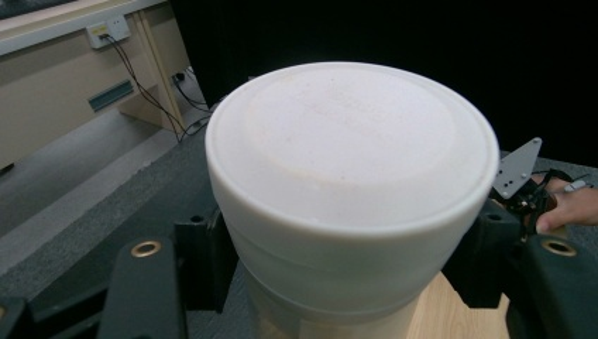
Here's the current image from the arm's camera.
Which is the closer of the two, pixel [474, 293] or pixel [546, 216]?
Pixel [474, 293]
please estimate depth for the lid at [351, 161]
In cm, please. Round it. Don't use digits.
Six centimetres
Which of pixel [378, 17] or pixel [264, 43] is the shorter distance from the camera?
Pixel [378, 17]
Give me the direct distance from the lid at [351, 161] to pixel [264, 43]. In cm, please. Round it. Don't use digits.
One hundred forty-four centimetres
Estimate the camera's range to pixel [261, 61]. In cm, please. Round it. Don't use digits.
One hundred forty-five centimetres
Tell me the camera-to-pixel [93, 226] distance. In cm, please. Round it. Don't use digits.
One hundred thirty-two centimetres
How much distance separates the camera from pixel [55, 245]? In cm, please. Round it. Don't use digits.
One hundred twenty-six centimetres
